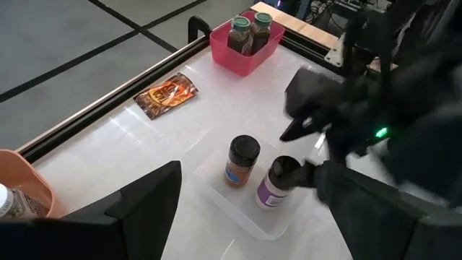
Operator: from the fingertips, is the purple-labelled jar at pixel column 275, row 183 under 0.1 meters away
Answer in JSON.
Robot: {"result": false}
